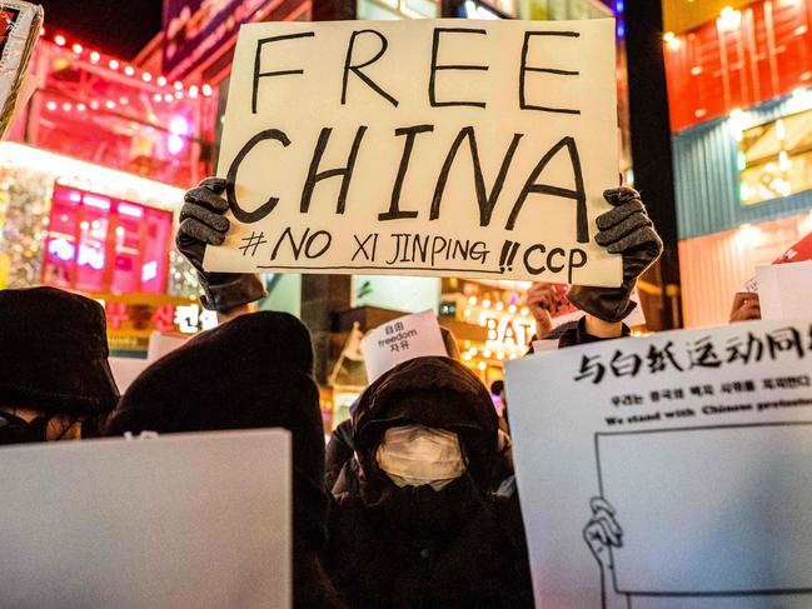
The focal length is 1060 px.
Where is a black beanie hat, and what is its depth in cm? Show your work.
Location: (240, 399)
Opposite edges: (168, 354), (323, 449)
Apparent size = sqrt((323 - 168)**2 + (449 - 354)**2) = 182 px
Real size ~ 18.8 cm
Depth = focal length * real size / apparent size = 1060 * 18.8 / 182 = 109.5 cm
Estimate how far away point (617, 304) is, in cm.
121.9
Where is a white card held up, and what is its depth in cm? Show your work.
Location: (422, 150)
Opposite edges: (223, 154), (613, 146)
Apparent size = sqrt((613 - 223)**2 + (154 - 146)**2) = 390 px
Real size ~ 46.1 cm
Depth = focal length * real size / apparent size = 1060 * 46.1 / 390 = 125.3 cm
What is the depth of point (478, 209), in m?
1.217
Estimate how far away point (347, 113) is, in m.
1.274
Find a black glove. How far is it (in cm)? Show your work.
Location: (626, 243)
Opposite edges: (603, 319), (637, 191)
Apparent size = sqrt((637 - 603)**2 + (319 - 191)**2) = 132 px
Real size ~ 14.7 cm
Depth = focal length * real size / apparent size = 1060 * 14.7 / 132 = 118.0 cm
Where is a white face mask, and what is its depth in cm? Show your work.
Location: (421, 457)
Opposite edges: (378, 450), (464, 463)
Apparent size = sqrt((464 - 378)**2 + (463 - 450)**2) = 87 px
Real size ~ 11.2 cm
Depth = focal length * real size / apparent size = 1060 * 11.2 / 87 = 136.5 cm
